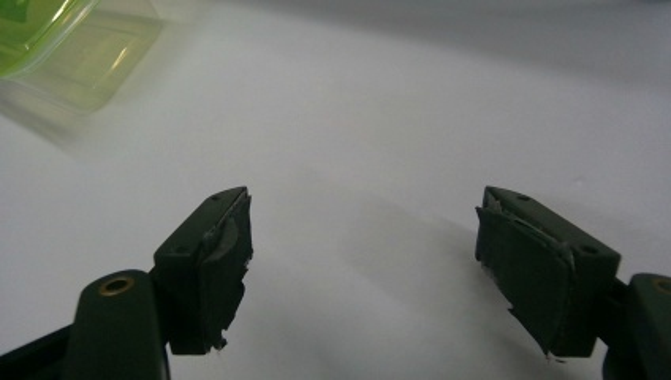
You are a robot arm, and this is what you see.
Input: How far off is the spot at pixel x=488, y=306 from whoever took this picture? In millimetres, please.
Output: 110 millimetres
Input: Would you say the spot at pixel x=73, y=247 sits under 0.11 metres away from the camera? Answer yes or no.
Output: No
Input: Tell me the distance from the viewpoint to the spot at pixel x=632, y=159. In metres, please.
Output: 0.114 metres
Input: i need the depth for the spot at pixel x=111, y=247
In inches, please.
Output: 6.7 inches
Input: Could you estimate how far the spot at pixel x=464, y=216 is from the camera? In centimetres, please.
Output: 12.4 centimetres
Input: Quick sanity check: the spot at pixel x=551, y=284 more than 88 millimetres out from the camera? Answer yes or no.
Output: No
